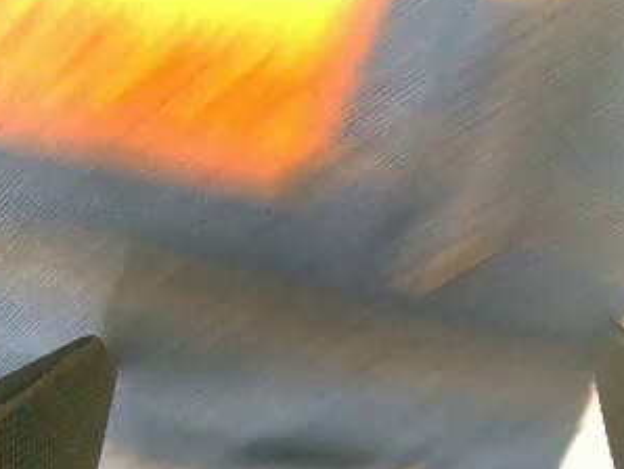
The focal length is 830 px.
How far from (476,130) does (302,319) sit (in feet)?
0.159

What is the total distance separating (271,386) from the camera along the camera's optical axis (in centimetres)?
16.4

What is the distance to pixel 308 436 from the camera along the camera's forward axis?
171 mm

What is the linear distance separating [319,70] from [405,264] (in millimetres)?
39

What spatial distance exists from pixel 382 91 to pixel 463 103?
1.4 cm

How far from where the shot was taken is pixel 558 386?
166mm

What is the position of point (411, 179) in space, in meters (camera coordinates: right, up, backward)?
(0.017, 0.009, -0.140)

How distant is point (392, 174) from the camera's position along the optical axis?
0.140 meters

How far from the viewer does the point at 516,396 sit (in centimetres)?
16.7

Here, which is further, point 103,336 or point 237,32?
point 103,336

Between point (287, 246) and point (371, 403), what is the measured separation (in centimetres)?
4.0

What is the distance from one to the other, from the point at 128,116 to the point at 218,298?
3.8 cm

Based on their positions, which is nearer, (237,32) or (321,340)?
(237,32)

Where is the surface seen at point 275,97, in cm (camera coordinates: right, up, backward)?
(-0.6, 2.2, -13.3)

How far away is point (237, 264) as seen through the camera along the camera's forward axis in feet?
0.492

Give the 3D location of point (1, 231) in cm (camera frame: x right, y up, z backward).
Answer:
(-5.4, 0.0, -14.7)

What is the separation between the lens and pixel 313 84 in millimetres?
132

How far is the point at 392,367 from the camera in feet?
0.529

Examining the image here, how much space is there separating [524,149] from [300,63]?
0.132 feet

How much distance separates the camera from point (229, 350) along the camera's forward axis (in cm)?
16.0
